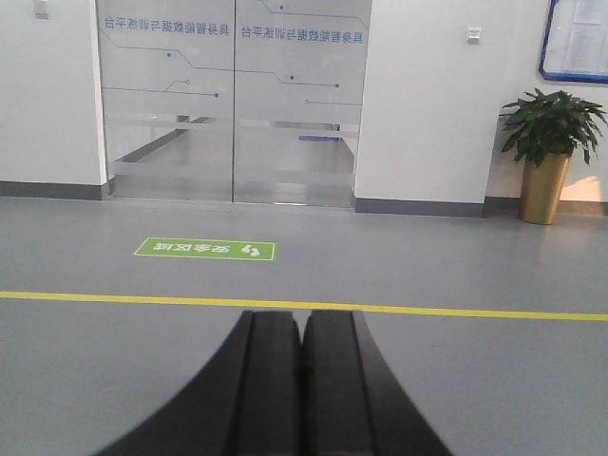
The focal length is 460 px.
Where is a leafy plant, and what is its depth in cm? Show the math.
Pixel: (550, 123)
Edges: (519, 215), (564, 91)
Size in the image = sqrt((564 - 519)^2 + (215 - 91)^2) = 132 px
Physical size ≈ 92.4 cm
Distance from the camera = focal length * physical size / size in the image = 460 * 92.4 / 132 = 322.0 cm
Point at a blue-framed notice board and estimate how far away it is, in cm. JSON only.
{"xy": [577, 39], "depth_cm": 333.9}
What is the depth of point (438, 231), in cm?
311.2
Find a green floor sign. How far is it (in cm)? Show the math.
Pixel: (205, 250)
Edges: (139, 246), (275, 251)
Size in the image = sqrt((275 - 139)^2 + (251 - 246)^2) = 136 px
Physical size ≈ 75.6 cm
Distance from the camera = focal length * physical size / size in the image = 460 * 75.6 / 136 = 255.7 cm
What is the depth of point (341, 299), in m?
2.12
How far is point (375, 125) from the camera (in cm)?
327.9
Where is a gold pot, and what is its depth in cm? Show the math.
Pixel: (544, 187)
Edges: (538, 223), (548, 154)
Size in the image = sqrt((548 - 538)^2 + (223 - 154)^2) = 70 px
Physical size ≈ 51.0 cm
Distance from the camera = focal length * physical size / size in the image = 460 * 51.0 / 70 = 335.1 cm
